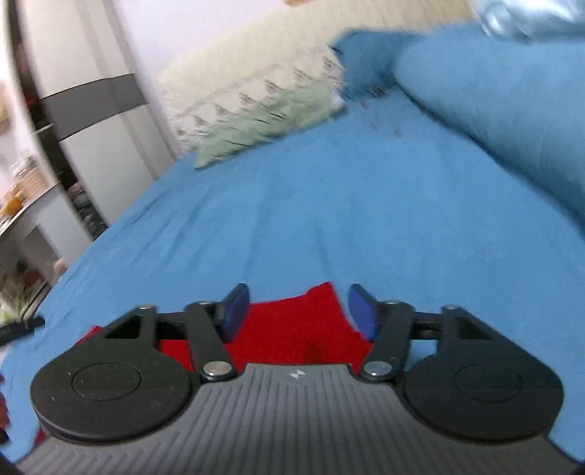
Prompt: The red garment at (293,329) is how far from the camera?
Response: 24.3 cm

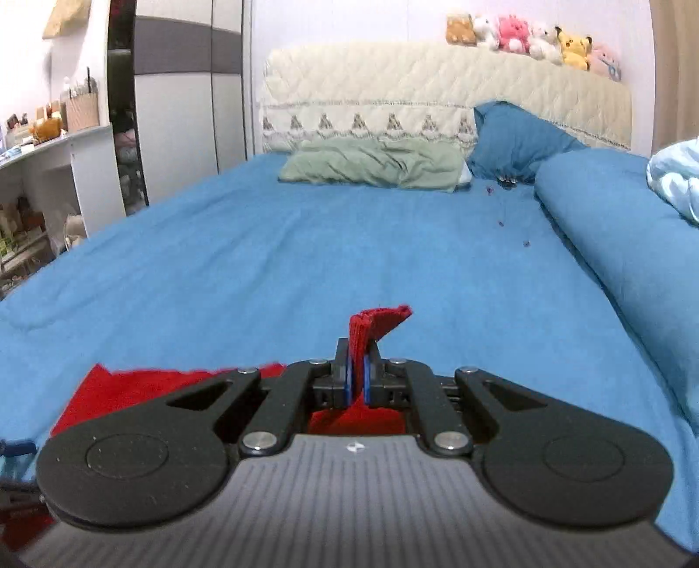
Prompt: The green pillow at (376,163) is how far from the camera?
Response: 100.0 cm

